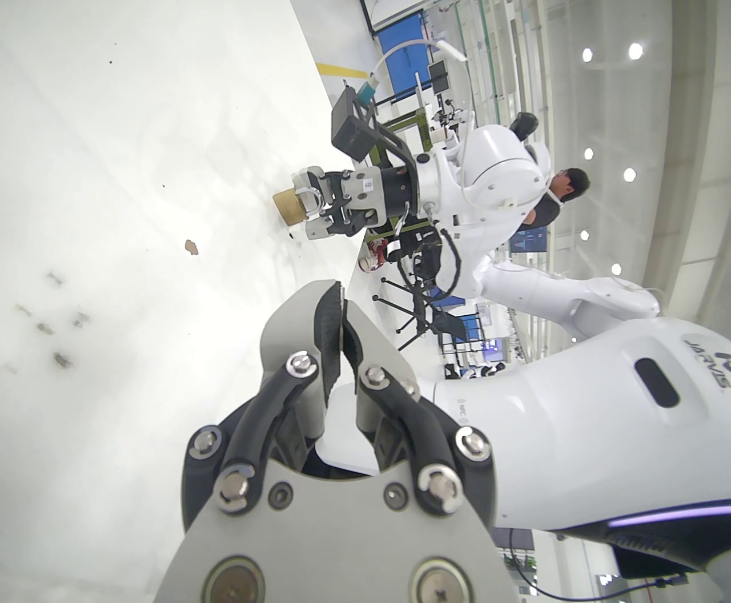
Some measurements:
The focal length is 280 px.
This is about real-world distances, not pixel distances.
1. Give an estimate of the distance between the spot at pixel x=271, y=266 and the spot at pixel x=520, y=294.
41 centimetres
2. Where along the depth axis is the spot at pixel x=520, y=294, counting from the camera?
46 centimetres
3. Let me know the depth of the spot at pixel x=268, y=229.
34 centimetres
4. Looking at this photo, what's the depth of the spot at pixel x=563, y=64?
381 centimetres
